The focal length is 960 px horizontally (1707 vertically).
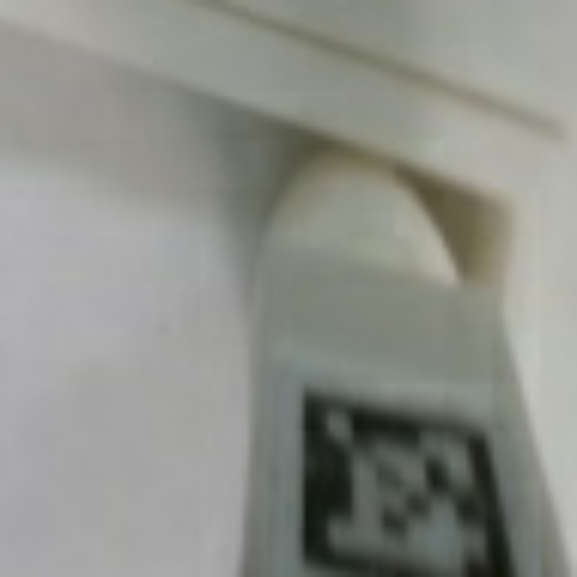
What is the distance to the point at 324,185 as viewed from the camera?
13.9cm

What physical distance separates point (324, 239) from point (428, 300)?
2.0 cm

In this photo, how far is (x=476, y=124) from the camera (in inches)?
5.29

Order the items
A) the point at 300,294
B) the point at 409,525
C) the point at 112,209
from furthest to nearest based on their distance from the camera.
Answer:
the point at 112,209, the point at 300,294, the point at 409,525

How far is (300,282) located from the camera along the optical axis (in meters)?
0.12

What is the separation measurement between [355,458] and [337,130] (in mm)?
43

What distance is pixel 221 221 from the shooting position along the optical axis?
160 mm

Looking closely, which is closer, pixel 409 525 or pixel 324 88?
pixel 409 525

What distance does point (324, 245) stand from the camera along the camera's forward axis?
133 millimetres

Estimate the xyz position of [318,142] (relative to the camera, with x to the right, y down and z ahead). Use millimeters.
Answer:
(5, -14, 158)

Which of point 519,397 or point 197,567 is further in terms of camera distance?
point 197,567

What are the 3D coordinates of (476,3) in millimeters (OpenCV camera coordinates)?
(27, -23, 133)

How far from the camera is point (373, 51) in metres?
0.13

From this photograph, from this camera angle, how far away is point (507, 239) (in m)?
0.14

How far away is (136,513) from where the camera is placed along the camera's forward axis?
16.5 centimetres

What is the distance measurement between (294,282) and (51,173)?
0.06 m

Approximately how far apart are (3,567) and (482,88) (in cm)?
9.2

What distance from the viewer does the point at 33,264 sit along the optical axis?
160 mm

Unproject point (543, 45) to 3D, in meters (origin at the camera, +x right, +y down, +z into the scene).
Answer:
(0.036, -0.019, 0.134)

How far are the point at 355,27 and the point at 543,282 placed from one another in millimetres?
35

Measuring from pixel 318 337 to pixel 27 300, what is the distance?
0.224ft

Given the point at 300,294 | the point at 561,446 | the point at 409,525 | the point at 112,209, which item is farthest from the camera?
the point at 112,209

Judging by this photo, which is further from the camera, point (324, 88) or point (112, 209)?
point (112, 209)
